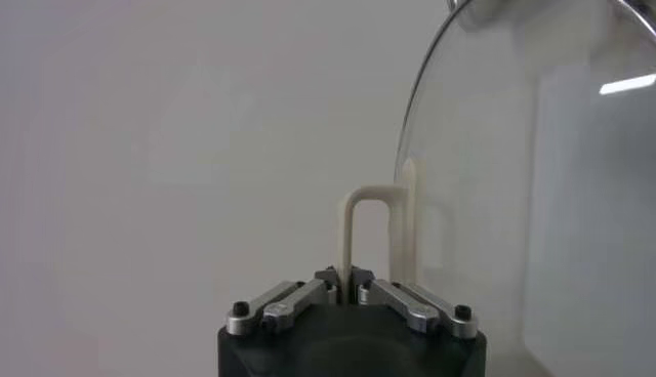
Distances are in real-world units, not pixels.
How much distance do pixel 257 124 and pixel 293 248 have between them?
21.8 cm

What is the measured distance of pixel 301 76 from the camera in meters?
0.56

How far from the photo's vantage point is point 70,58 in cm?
57.5

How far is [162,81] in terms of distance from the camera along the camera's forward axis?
569 millimetres

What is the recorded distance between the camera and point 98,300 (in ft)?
1.94

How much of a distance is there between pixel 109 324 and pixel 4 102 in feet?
1.40

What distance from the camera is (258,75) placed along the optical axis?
564 mm

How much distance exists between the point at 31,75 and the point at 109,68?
138 millimetres

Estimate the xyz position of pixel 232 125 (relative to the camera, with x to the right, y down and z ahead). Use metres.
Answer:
(-0.162, -0.116, 0.570)

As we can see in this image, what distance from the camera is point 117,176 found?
57.9 centimetres

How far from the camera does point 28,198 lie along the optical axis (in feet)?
1.94

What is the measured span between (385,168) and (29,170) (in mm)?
622

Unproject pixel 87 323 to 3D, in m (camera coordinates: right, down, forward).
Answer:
(-0.426, 0.228, 0.592)

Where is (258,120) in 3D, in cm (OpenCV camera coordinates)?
(-11.7, -12.4, 56.8)

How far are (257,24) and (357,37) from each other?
0.548ft

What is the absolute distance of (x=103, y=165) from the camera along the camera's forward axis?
579 mm

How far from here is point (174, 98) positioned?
1.872 ft

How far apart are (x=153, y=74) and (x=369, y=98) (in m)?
0.37
